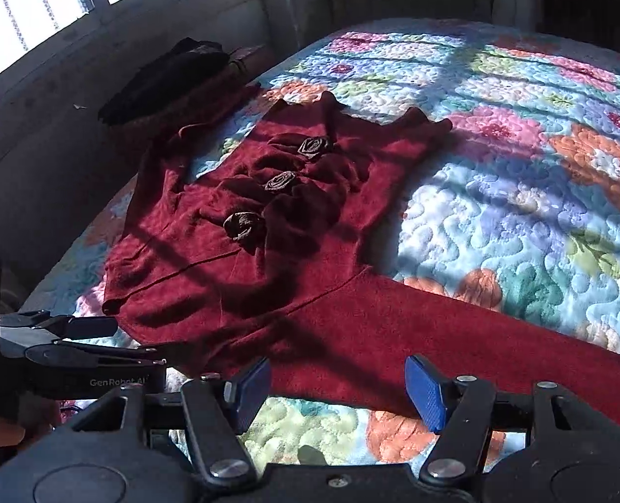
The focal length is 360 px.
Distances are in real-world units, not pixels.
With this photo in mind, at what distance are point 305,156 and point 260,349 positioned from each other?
278mm

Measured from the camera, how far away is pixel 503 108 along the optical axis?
1.661 feet

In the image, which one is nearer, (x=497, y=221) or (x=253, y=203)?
(x=497, y=221)

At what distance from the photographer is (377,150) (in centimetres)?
46.6

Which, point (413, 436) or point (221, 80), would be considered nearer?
point (413, 436)

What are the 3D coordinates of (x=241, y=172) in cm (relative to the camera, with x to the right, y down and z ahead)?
(-10.1, -11.7, 53.2)

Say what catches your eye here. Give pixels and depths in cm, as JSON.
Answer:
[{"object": "quilt", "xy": [563, 194], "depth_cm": 35.8}]

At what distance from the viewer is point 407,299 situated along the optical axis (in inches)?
12.75

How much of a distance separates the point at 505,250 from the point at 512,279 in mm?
36

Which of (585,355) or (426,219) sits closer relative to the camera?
(585,355)

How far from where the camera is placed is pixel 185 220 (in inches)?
19.74

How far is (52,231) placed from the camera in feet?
2.751

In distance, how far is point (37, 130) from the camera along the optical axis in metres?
0.726

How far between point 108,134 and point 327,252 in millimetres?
826

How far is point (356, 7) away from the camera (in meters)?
1.179

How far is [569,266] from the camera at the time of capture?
0.991 ft

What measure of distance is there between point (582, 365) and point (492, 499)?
0.280 m

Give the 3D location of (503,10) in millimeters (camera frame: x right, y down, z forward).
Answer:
(641, -856, 941)
